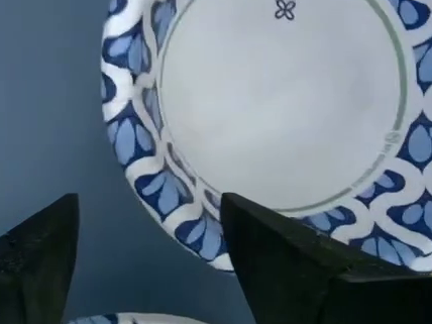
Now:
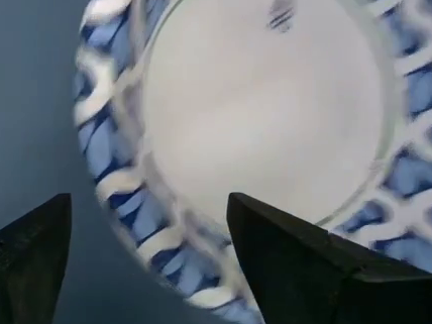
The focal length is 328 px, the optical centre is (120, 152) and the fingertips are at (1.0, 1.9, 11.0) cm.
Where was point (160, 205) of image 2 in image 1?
[180, 185]
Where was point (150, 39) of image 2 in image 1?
[163, 45]
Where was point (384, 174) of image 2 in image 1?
[399, 143]
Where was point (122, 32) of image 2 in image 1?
[136, 44]
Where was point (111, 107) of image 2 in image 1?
[133, 106]
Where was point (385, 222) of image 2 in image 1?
[401, 189]
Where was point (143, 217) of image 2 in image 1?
[166, 195]
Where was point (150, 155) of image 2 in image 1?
[171, 145]
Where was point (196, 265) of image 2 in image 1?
[216, 232]
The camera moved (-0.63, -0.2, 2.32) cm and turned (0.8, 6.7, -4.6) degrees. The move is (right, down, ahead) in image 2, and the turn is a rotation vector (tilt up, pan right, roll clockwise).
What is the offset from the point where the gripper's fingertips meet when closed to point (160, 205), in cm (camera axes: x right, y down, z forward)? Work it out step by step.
In image 1: (180, 185)
Lens distortion: small
Without the rotation = (180, 185) rotated by (-0.8, -6.7, 4.6) degrees = (138, 192)
Disparity in x = 138 - 160 = -22 px
Pixels from centre = 138 - 120 = 18 px
Depth = (focal length * move right - pixels from centre * move ahead) / disparity = (328 * (-0.63) - 18 * 2.32) / (-22) = (-206.64 - 41.76) / (-22) = -248.4 / (-22) = 11.3 cm
Right of the camera = (x - centre x) * depth / focal length = (160 - 120) * 11.3 / 328 = 1.4 cm
Down from the camera = (y - centre y) * depth / focal length = (205 - 152) * 11.3 / 328 = 1.8 cm
From the fingertips = (right, down, depth) - fingertips = (1.4, 1.8, 11.3) - (1.0, 1.9, 11.0) = (0.4, -0.1, 0.3) cm
Between the fingers? yes
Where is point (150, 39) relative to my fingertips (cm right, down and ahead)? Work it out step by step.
In image 1: (163, 45)
Lens distortion: small, but the point shifts too little to triangulate reliably
Depth by eye ~ 13.9 cm
Right of the camera = (x - centre x) * depth / focal length = (150 - 120) * 13.9 / 328 = 1.3 cm
Down from the camera = (y - centre y) * depth / focal length = (39 - 152) * 13.9 / 328 = -4.8 cm
From the fingertips = (right, down, depth) - fingertips = (1.3, -4.8, 13.9) - (1.0, 1.9, 11.0) = (0.3, -6.7, 2.9) cm
Between the fingers? no
